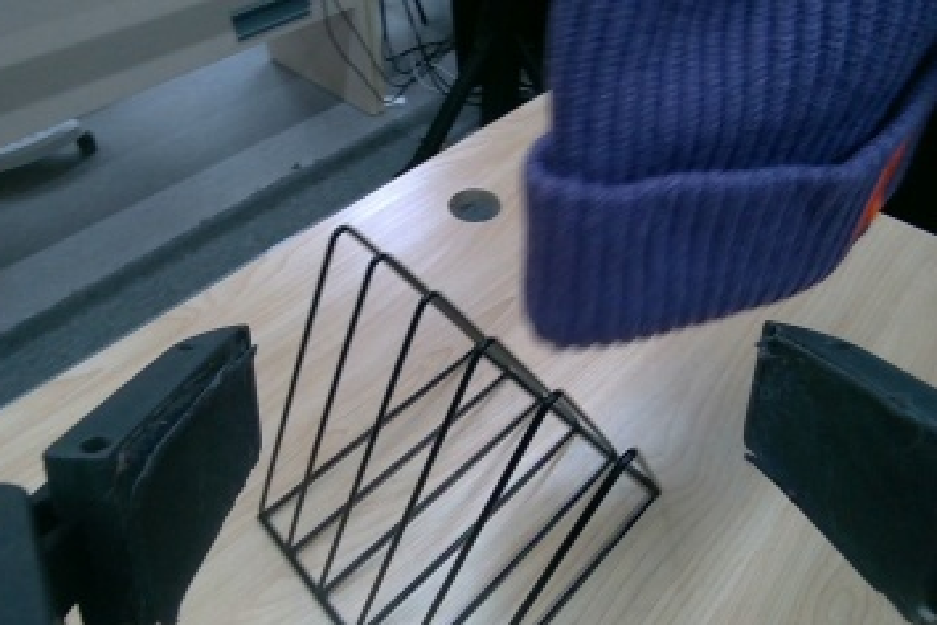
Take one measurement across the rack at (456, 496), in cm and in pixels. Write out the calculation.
Real size ≈ 22.8 cm
Opposite edges: (291, 383), (564, 601)
Apparent size = √((564 - 291)² + (601 - 383)²) = 349 px
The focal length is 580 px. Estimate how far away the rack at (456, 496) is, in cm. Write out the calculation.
Depth = focal length · real size / apparent size = 580 · 22.8 / 349 = 37.9 cm
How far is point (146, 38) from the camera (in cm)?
119.3
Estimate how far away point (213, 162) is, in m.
1.57
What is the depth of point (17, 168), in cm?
157.5
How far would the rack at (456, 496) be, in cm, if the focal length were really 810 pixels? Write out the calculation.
Depth = focal length · real size / apparent size = 810 · 22.8 / 349 = 52.9 cm
